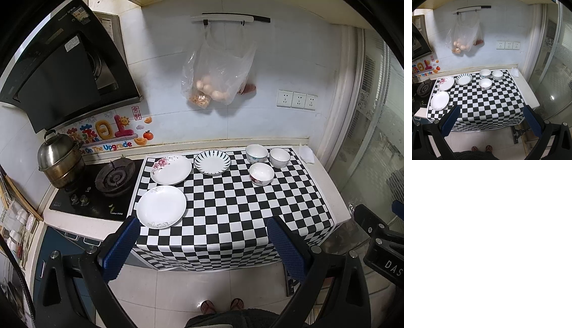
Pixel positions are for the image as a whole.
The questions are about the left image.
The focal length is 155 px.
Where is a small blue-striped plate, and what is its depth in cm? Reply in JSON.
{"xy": [212, 162], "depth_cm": 77.5}
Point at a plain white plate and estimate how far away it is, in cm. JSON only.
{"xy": [161, 207], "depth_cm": 60.1}
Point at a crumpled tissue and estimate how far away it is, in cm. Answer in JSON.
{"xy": [307, 154], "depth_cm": 73.0}
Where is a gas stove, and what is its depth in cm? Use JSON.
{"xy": [111, 178], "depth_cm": 71.7}
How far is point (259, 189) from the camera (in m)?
0.63
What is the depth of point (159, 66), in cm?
55.2
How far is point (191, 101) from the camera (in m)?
0.65
